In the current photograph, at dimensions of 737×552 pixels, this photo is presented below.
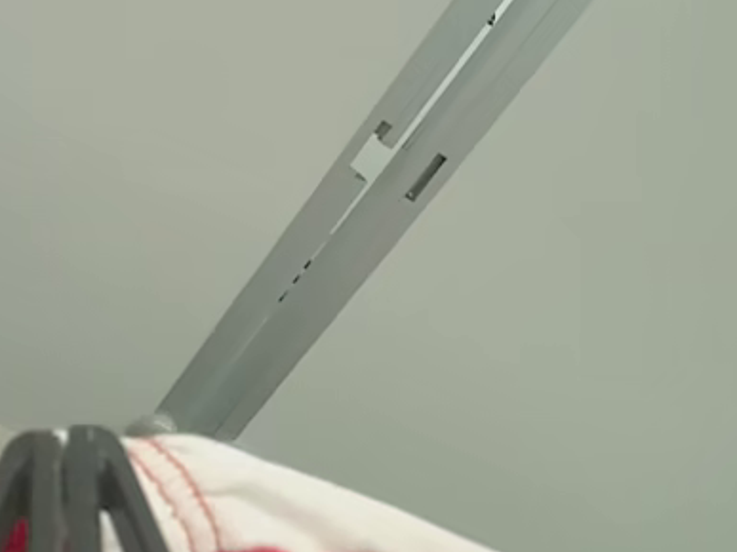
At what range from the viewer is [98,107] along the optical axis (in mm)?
575

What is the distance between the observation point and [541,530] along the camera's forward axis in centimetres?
87.5

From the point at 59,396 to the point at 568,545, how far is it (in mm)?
478

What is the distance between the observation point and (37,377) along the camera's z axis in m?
0.645

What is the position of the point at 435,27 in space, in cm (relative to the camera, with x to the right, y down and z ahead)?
(3.4, -14.9, 63.6)

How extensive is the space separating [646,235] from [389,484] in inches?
10.13

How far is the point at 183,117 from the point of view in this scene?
60.0 centimetres

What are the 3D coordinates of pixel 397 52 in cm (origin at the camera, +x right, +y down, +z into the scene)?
(1.3, -13.6, 63.4)

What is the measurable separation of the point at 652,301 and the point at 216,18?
0.399m

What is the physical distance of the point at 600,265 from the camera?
765 millimetres

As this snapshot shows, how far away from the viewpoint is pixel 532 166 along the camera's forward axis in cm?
70.9

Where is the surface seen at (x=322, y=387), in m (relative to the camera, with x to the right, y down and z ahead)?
(-0.032, 0.084, 0.738)

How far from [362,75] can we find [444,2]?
60 mm

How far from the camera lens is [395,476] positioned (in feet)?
2.622

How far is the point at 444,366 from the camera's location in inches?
30.05

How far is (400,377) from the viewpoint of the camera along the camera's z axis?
75.6cm
